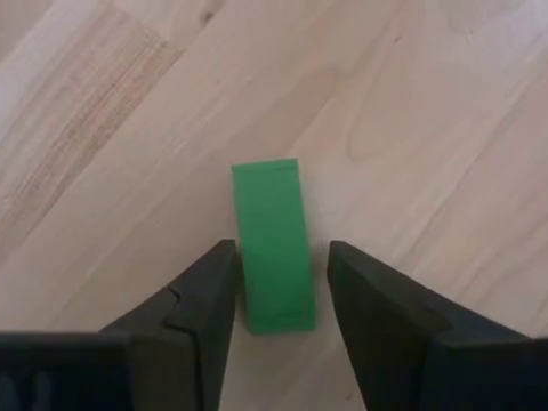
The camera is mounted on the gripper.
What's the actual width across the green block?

Roughly 1.5 cm

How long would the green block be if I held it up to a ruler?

Roughly 3.9 cm

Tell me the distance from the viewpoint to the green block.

Roughly 8.6 cm

